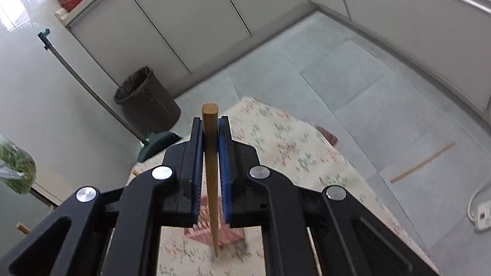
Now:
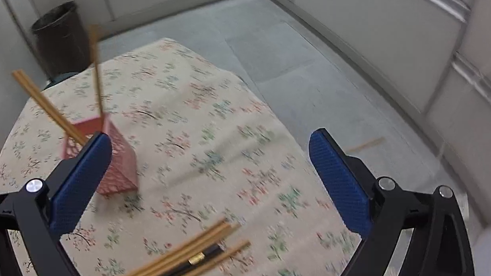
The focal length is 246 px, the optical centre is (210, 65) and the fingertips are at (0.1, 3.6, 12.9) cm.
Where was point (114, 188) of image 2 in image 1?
[226, 241]
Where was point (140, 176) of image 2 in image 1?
[246, 229]
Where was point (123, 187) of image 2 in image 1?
[233, 240]
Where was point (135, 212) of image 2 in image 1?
[244, 257]
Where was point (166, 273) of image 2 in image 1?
out of view
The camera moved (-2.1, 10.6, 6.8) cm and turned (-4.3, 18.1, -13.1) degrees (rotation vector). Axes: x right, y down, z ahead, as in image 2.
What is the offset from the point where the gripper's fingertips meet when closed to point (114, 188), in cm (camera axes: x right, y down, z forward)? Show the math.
Match in image 1: (226, 241)
Lens distortion: too large to triangulate
Estimated depth ≈ 30.6 cm
Right of the camera ≈ -14.1 cm
Down from the camera ≈ 17.9 cm
From the fingertips = (right, down, depth) − fingertips = (-14.1, 17.9, 30.6) − (0.1, 3.6, 12.9) = (-14.2, 14.3, 17.7) cm
Would the fingertips close on that exact spot? no
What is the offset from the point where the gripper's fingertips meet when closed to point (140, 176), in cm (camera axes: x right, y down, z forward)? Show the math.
Match in image 1: (246, 229)
Lens distortion: too large to triangulate
Estimated depth ≈ 33.4 cm
Right of the camera ≈ -10.6 cm
Down from the camera ≈ 16.9 cm
From the fingertips = (right, down, depth) − fingertips = (-10.6, 16.9, 33.4) − (0.1, 3.6, 12.9) = (-10.7, 13.3, 20.5) cm
Would the fingertips close on that exact spot? no
